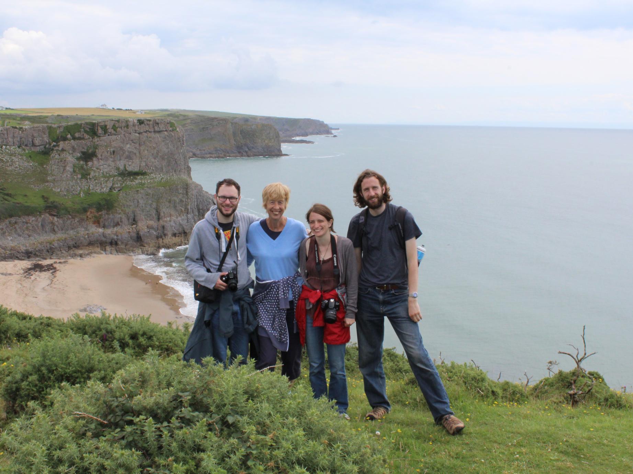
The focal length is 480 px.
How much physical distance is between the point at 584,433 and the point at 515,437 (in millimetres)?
856

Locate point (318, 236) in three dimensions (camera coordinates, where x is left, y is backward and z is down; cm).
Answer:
(-2, -450, 0)

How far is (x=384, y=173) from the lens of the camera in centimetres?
7417

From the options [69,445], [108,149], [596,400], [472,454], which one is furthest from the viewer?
[108,149]

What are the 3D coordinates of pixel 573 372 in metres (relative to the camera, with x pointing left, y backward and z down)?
(-4.11, -7.62, 2.17)

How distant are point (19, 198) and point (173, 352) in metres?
35.4

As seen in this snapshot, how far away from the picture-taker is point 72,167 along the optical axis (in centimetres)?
4136

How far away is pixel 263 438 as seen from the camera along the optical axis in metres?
2.61

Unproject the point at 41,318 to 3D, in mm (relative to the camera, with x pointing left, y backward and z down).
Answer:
(5368, -9444, 1602)

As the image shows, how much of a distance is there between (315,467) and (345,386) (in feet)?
7.20

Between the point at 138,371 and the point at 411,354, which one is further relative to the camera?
the point at 411,354

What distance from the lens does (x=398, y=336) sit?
4532mm

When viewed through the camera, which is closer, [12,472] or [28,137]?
[12,472]

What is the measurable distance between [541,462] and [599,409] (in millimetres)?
3268

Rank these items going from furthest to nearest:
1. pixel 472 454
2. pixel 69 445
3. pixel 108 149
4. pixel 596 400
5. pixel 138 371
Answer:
1. pixel 108 149
2. pixel 596 400
3. pixel 472 454
4. pixel 138 371
5. pixel 69 445

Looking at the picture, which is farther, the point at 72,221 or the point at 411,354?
the point at 72,221

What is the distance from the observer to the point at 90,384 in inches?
123

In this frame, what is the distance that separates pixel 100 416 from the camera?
2.76 m

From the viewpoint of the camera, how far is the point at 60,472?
7.89ft

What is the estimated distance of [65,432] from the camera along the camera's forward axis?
2554 millimetres

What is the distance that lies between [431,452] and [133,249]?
37994 millimetres

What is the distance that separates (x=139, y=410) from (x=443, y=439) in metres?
2.97

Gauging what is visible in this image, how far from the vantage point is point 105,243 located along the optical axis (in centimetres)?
3789
